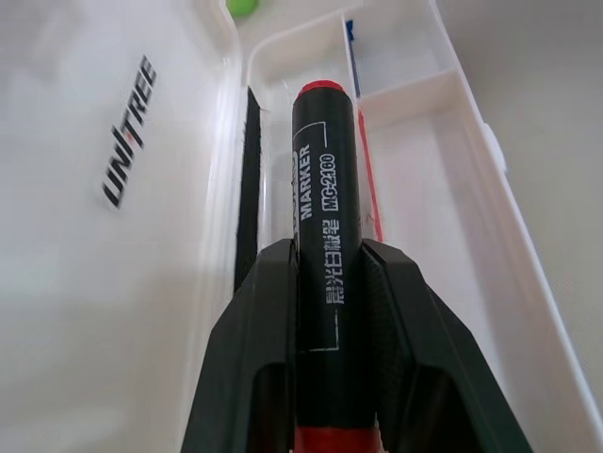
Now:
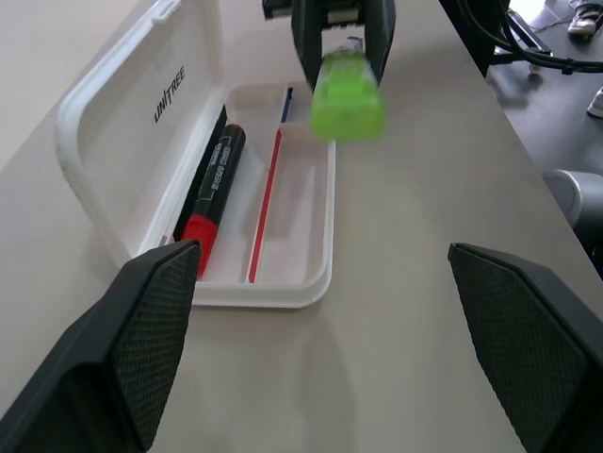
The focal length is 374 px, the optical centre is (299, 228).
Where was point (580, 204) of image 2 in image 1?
out of view
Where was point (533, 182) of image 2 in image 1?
out of view
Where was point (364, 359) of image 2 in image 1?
out of view
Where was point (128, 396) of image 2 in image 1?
on the gripper
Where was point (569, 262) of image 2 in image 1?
out of view
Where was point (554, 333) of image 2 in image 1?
on the gripper
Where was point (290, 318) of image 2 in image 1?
out of view
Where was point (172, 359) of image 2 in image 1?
on the gripper
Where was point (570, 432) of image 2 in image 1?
on the gripper
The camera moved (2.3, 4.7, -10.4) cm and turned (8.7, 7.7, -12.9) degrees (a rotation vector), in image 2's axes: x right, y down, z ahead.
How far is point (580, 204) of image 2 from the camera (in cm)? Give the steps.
Match in image 1: out of view, so can't triangulate
Estimated depth: about 34.1 cm
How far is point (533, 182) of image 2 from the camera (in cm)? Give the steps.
Match in image 1: out of view, so can't triangulate
Estimated depth: about 23.2 cm
